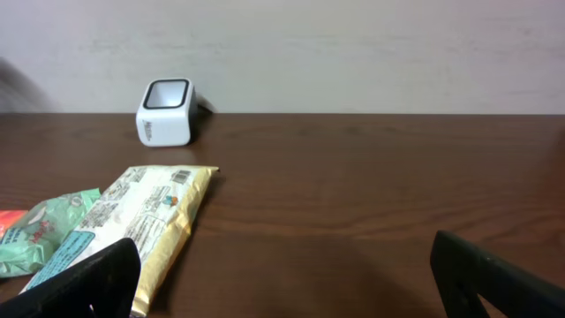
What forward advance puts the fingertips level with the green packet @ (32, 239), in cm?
Around 14.2 cm
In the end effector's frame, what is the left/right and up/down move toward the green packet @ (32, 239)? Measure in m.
Left 0.240 m, then down 0.114 m
